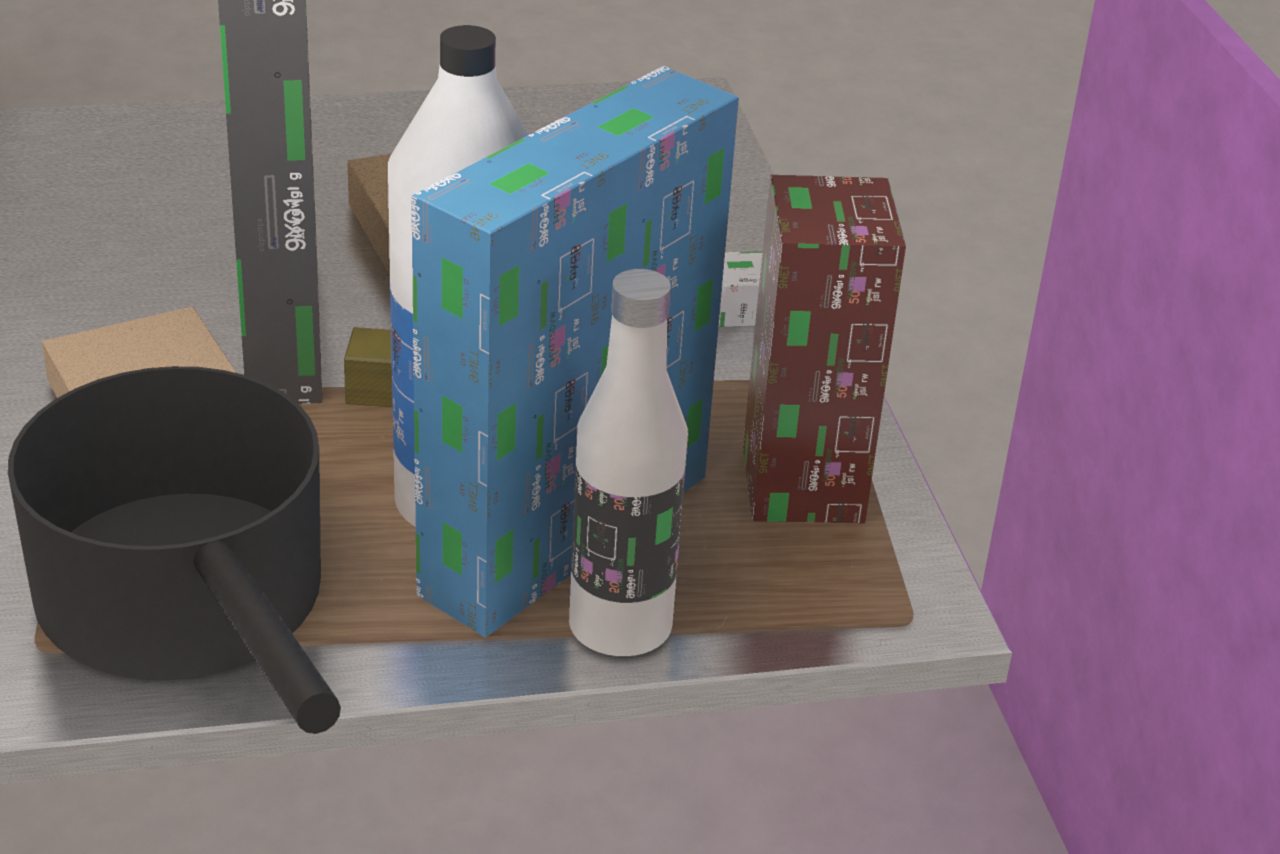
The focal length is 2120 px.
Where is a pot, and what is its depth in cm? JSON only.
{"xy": [172, 490], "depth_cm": 129.7}
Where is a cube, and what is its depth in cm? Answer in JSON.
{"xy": [368, 368], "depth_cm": 137.2}
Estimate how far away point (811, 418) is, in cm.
126.8
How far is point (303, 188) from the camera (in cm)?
129.4
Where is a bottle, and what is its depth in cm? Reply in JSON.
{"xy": [629, 481], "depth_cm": 113.4}
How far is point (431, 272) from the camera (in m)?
1.099
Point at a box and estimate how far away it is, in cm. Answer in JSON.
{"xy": [821, 346], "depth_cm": 123.7}
